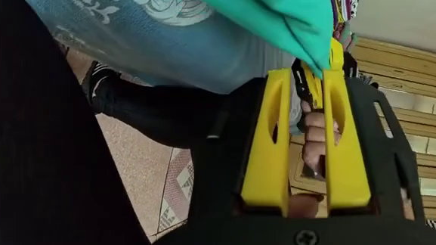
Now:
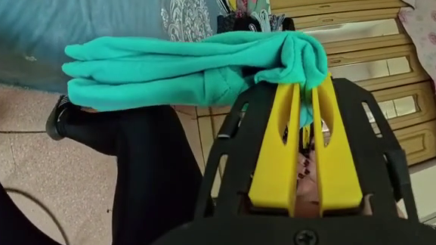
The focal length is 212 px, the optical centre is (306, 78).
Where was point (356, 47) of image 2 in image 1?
[415, 119]
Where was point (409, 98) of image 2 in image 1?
out of view
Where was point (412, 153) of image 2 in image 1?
hidden
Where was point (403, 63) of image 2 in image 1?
out of view
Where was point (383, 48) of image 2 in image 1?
out of view
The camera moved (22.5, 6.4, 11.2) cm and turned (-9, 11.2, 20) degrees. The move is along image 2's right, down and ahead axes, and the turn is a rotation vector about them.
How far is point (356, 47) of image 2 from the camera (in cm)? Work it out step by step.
Match in image 1: (415, 119)
Lens distortion: too large to triangulate
Estimated depth ~ 202.5 cm
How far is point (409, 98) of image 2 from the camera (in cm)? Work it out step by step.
Match in image 1: out of view, so can't triangulate
Estimated depth ~ 200.9 cm
